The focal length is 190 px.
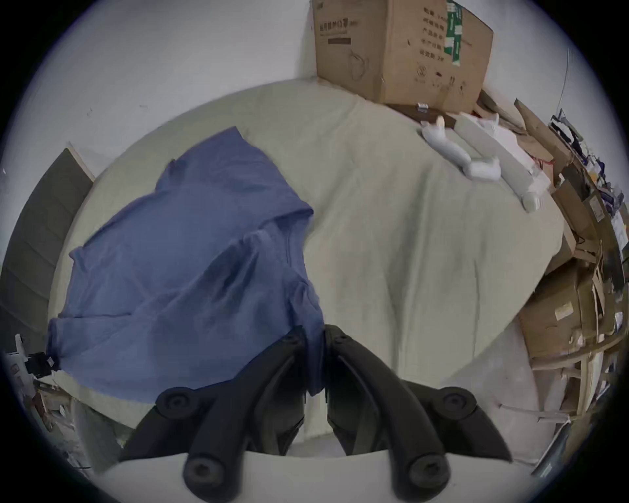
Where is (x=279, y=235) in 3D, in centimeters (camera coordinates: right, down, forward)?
(-3.7, -1.7, 19.8)

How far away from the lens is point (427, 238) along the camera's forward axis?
18.7cm

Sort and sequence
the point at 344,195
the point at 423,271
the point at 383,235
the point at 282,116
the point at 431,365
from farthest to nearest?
1. the point at 282,116
2. the point at 344,195
3. the point at 383,235
4. the point at 423,271
5. the point at 431,365

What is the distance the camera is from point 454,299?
0.494 feet

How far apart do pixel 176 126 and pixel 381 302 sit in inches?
34.50

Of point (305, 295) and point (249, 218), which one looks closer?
point (305, 295)

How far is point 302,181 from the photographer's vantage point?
0.787ft

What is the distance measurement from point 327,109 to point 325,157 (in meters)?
0.244

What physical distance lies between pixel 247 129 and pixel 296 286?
0.378 metres

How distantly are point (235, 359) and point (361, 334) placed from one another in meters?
0.115

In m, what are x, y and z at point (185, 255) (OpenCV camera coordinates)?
(-0.158, 0.004, 0.194)

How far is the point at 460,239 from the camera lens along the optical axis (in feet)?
0.606

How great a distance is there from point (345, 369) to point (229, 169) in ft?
1.039

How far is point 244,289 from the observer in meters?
0.172

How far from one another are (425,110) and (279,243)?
66.0cm

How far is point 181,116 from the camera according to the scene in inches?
22.39

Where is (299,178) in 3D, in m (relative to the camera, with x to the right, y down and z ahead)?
(-0.020, -0.100, 0.243)

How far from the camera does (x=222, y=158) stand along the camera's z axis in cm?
29.2

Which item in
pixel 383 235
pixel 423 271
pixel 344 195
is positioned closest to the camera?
pixel 423 271

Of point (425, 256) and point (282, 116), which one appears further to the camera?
point (282, 116)

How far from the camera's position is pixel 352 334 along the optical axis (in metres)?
0.145

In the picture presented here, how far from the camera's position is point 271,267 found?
0.178 meters

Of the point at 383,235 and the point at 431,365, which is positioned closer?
the point at 431,365
